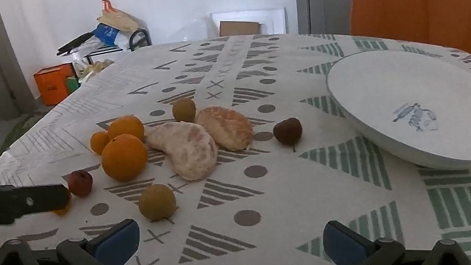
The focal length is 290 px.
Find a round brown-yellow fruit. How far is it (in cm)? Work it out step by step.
Location: (183, 109)
Endpoints: (172, 110), (196, 110)
Size in the image = 196 − 172 = 24 px
Physical size ≈ 2.5 cm
Depth = focal length × physical size / size in the image = 290 × 2.5 / 24 = 30.2 cm
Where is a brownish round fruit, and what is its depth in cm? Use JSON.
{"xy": [78, 181], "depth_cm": 23.0}
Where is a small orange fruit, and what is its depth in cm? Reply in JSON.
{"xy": [124, 156], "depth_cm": 23.3}
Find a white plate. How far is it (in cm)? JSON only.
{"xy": [421, 107], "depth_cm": 25.8}
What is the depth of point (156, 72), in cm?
42.9
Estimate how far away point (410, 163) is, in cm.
20.8
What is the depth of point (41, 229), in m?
0.208
